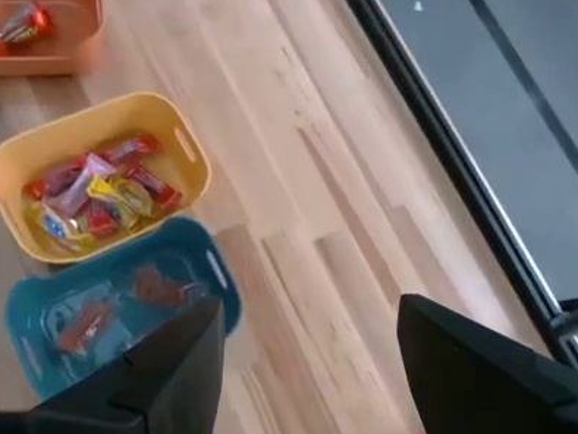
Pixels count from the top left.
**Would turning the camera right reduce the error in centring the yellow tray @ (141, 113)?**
no

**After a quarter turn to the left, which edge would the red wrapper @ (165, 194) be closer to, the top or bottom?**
bottom

